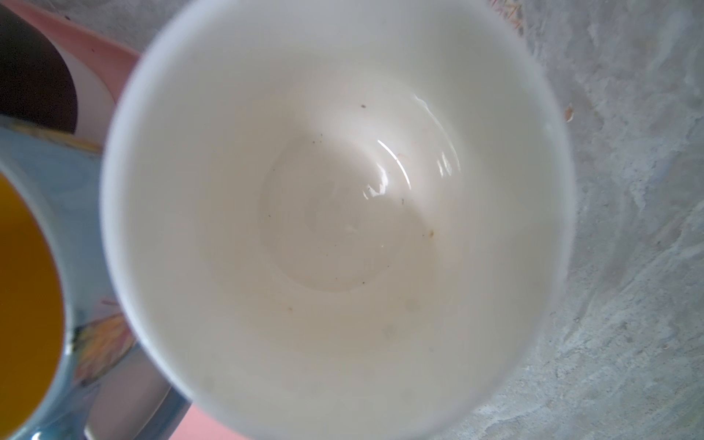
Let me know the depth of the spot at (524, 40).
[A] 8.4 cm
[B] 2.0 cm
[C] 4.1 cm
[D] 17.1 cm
[D]
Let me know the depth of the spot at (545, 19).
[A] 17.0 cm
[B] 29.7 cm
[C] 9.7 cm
[A]
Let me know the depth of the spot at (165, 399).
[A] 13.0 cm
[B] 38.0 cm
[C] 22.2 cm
[A]
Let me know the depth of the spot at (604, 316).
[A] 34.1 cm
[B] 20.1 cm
[B]
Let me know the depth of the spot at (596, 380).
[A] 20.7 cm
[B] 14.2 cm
[A]
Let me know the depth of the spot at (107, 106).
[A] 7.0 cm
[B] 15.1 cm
[B]
